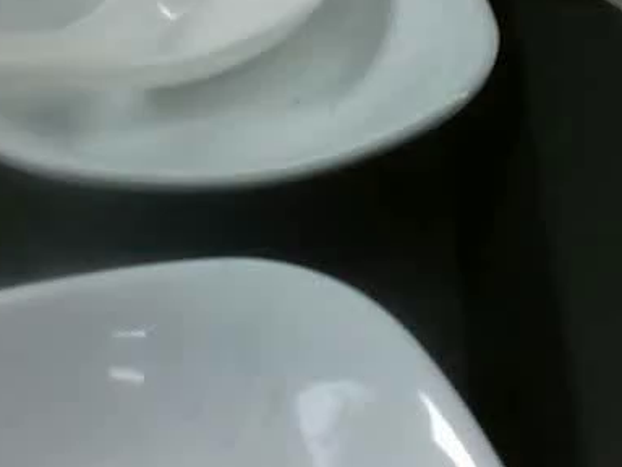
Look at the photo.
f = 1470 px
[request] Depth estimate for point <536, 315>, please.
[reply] roughly 27.1 cm
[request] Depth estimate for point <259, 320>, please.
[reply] roughly 25.6 cm
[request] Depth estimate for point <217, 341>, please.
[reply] roughly 25.6 cm
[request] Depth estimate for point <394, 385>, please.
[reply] roughly 24.9 cm
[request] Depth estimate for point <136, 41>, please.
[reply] roughly 33.8 cm
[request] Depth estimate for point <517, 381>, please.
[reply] roughly 26.9 cm
